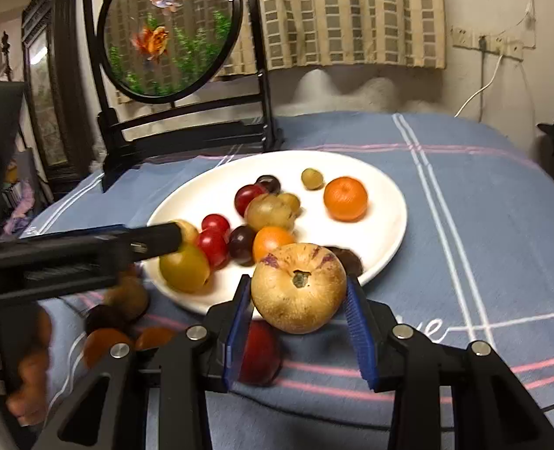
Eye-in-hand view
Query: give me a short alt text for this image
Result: A gripper holds a round tan fruit in front of a white plate of assorted fruit on a blue tablecloth.
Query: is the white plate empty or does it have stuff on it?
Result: it has stuff on it
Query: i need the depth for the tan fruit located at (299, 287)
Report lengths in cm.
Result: Approximately 10.3 cm
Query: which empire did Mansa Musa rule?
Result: Mansa Musa ruled the Mali Empire in West Africa.
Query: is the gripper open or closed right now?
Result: closed on a round fruit
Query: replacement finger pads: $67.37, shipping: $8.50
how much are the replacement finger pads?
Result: $67.37
